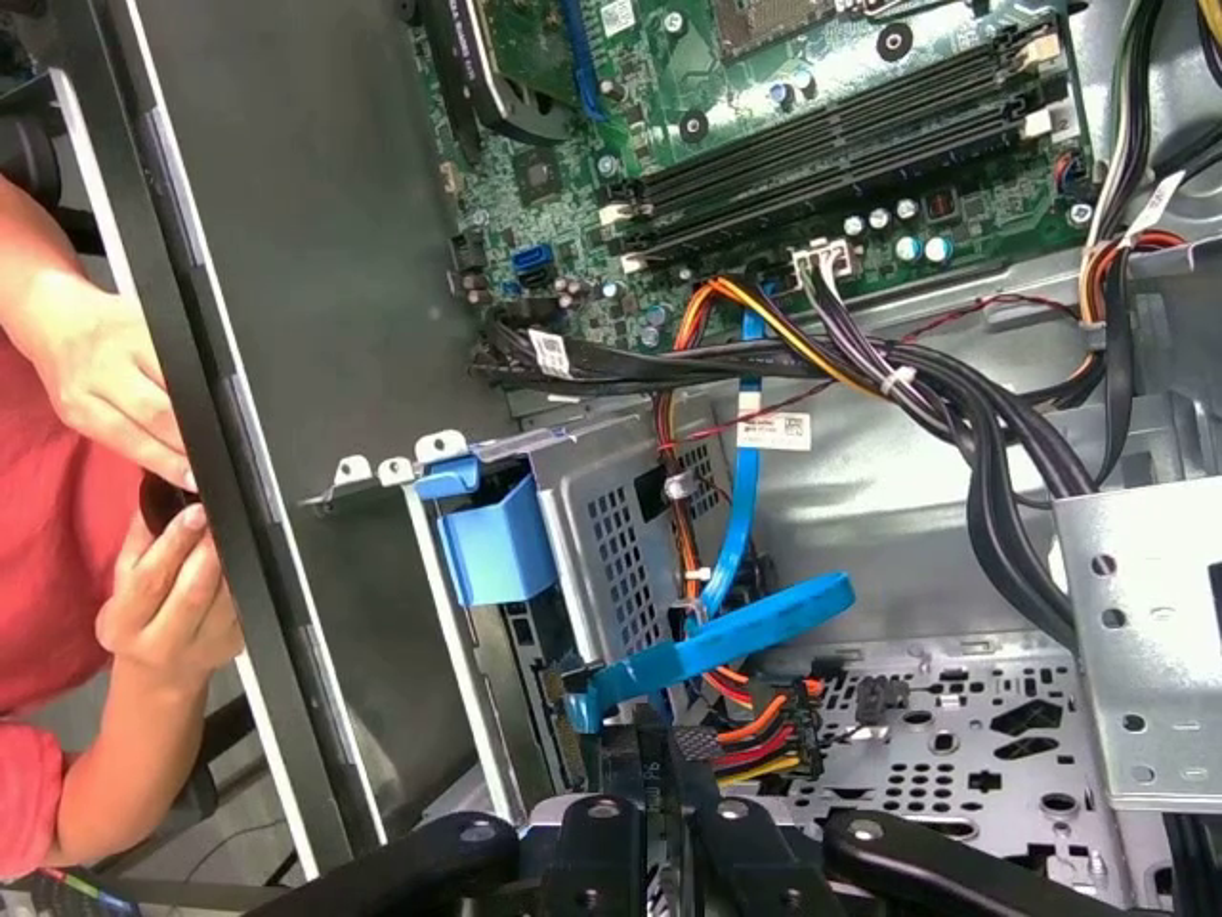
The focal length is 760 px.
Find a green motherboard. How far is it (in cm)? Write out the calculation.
Pixel: (732, 106)
Edges: (443, 175), (1079, 175)
Apparent size = 1079 - 443 = 636 px
Physical size: about 25.0 cm
Depth = focal length * physical size / apparent size = 760 * 25.0 / 636 = 29.9 cm
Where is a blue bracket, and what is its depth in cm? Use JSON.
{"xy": [799, 606], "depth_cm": 18.0}
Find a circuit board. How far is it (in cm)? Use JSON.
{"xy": [995, 211], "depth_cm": 25.4}
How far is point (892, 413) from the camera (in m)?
0.299
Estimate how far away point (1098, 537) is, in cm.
13.2
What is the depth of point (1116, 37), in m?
0.235
